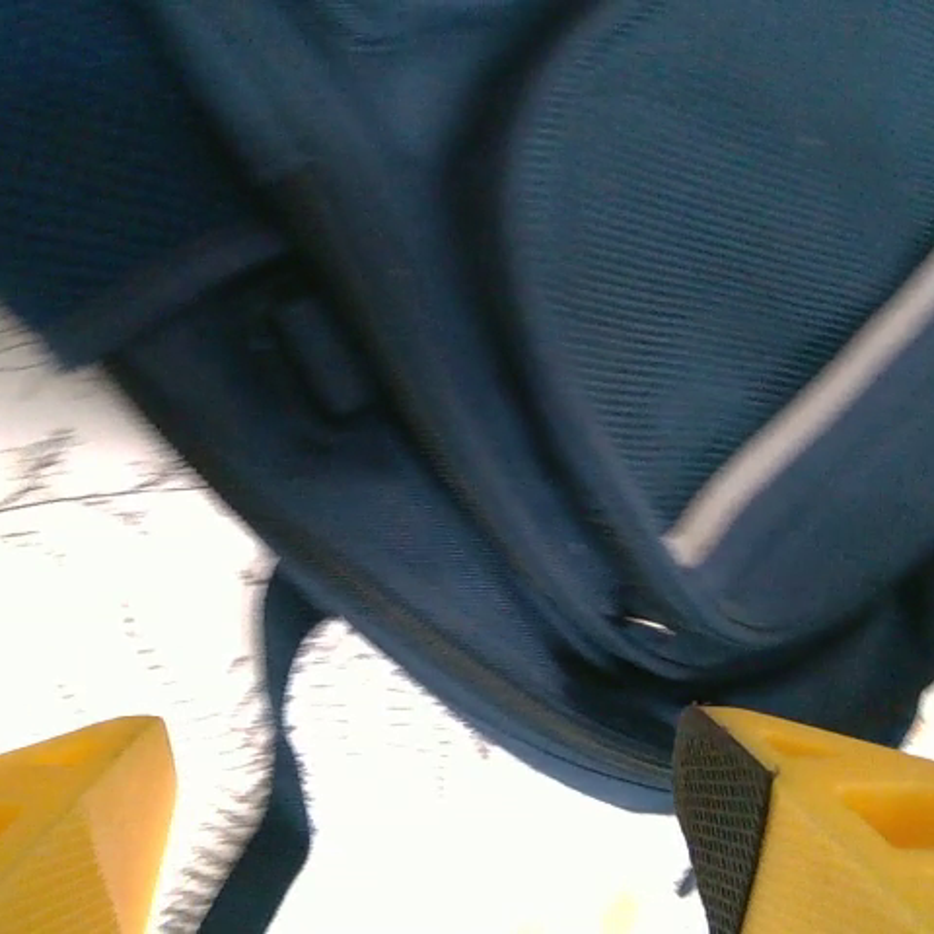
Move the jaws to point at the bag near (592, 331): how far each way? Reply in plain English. Go 0.032 meters right and 0.032 meters up.
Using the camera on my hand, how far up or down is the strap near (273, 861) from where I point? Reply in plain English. Roughly 0.101 meters down.
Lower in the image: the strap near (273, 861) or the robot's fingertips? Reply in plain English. The strap near (273, 861) is lower in the image.
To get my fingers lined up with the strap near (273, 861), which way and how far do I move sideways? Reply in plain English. Maybe 0.038 meters left.
